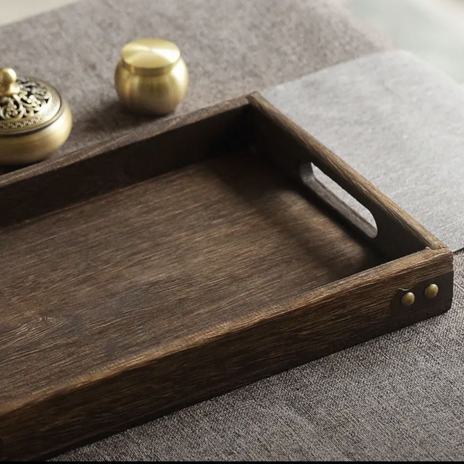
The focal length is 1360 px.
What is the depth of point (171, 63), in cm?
100.6
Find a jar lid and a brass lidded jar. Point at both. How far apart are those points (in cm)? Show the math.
Jar lid: pixel (150, 56), depth: about 100.9 cm
Brass lidded jar: pixel (152, 76), depth: about 101.0 cm
Offset across the image: about 1.5 cm
Depth offset = 101.0 - 100.9 = 0.1 cm
Total distance = sqrt(offset across the image^2 + depth offset^2) = sqrt(1.5^2 + 0.1^2) = 1.5 cm
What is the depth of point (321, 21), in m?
1.155
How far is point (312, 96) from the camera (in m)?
1.051
